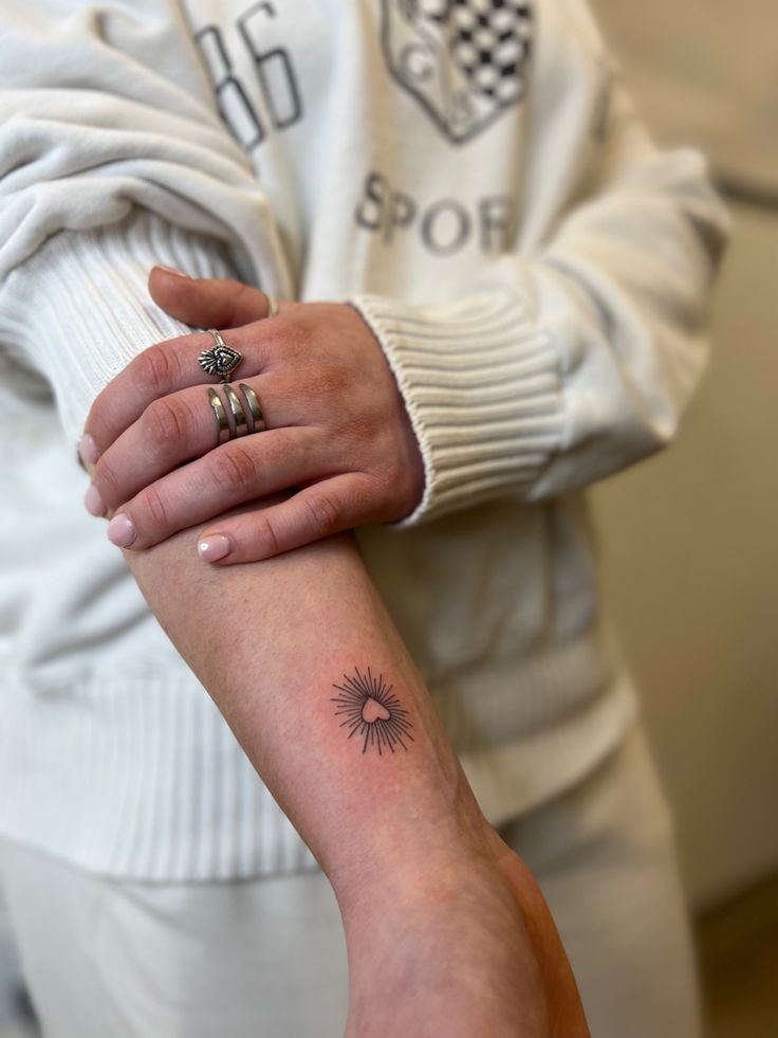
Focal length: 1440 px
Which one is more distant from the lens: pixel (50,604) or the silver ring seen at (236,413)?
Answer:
pixel (50,604)
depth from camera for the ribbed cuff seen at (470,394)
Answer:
72.2 cm
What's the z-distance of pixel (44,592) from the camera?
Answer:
78.0 cm
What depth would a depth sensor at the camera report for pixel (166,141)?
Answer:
69.1 cm
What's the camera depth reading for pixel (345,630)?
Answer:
62.0 cm
